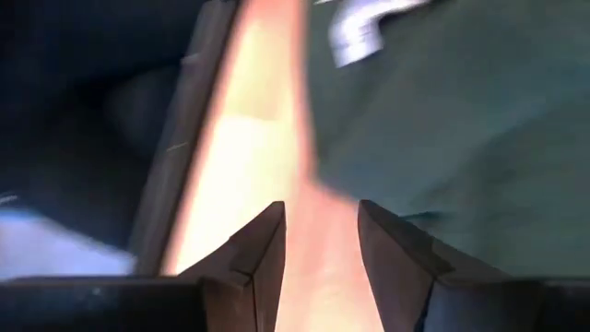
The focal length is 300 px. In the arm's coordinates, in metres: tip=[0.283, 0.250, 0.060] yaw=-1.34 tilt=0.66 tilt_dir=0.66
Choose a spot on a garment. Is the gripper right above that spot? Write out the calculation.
Garment: pixel (452, 118)
Going straight down, the gripper lands at: (348, 223)
Gap right in the image ≈ 0.057 m
Gap up in the image ≈ 0.052 m
Image right, in the arm's axes = (cos(yaw), sin(yaw)) = (cos(-1.34), sin(-1.34)) = (0.229, -0.973)
Image up, in the arm's axes = (-sin(yaw), cos(yaw)) = (0.973, 0.229)
Move = gap right × image right + gap up × image up = 0.057 × (0.229, -0.973) + 0.052 × (0.973, 0.229) = (0.064, -0.044) m
New position = tip + move = (0.283, 0.250) + (0.064, -0.044) = (0.347, 0.206) m
Distance to move = √(0.064² + (-0.044)²) = 0.078 m
Lined up (within 0.02 m)? 0.078 ≥ 0.02, so no
